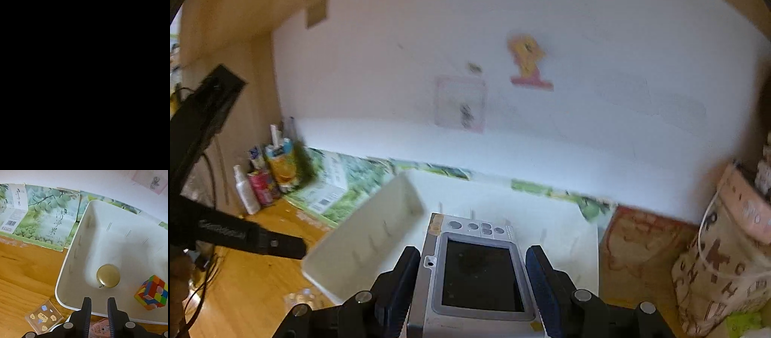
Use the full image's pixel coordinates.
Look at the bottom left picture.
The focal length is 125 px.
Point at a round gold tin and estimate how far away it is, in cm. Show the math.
Location: (108, 276)
Edges: (108, 264), (108, 288)
Span in the image = 288 - 264 = 24 px
True span ≈ 5.6 cm
Depth = focal length · true span / span in the image = 125 · 5.6 / 24 = 29.2 cm
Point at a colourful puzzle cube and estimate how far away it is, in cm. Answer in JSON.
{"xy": [152, 292], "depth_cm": 24.1}
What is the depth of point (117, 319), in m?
0.088
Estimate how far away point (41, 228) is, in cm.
29.8
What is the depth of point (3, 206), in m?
0.289
